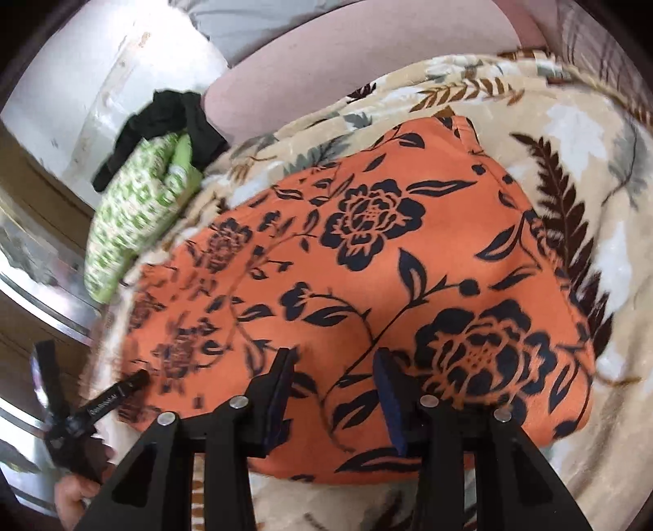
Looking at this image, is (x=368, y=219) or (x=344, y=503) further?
(x=368, y=219)

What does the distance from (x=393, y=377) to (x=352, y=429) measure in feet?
0.14

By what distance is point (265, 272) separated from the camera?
199 millimetres

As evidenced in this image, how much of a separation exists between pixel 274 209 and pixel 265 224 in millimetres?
18

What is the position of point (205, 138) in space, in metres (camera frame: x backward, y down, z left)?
(-0.398, -0.302, 0.253)

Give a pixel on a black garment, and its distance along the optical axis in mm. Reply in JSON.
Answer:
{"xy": [167, 119], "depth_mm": 390}

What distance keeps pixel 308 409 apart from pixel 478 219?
14.3 centimetres

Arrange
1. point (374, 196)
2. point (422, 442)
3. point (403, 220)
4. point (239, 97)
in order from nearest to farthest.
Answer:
point (422, 442)
point (403, 220)
point (374, 196)
point (239, 97)

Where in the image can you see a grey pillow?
(261, 20)

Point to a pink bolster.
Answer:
[347,61]

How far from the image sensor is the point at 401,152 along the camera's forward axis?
170mm

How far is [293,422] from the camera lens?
0.12m

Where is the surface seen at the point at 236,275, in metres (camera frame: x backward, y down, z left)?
(-0.218, -0.010, 0.086)

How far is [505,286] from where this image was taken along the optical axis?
10.1cm

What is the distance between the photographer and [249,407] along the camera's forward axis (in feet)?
0.24

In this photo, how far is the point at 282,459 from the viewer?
112 mm

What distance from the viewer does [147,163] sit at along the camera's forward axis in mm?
365

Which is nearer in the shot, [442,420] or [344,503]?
[442,420]

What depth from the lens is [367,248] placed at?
157 millimetres

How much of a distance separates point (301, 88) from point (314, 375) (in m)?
0.44
